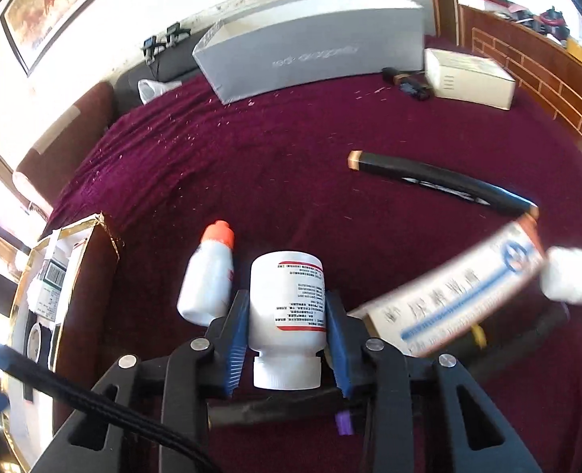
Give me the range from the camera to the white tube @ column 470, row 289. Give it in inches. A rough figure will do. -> ~4 inches.
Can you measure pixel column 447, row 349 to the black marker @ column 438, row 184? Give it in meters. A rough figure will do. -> ~0.10 meters.
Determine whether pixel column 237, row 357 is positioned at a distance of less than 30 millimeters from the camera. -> No.
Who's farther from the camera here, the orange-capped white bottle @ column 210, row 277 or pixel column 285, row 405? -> The orange-capped white bottle @ column 210, row 277.
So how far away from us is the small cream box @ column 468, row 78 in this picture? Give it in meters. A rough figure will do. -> ~0.17 meters.
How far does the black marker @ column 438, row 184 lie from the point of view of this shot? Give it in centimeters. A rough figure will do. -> ~14 centimeters.
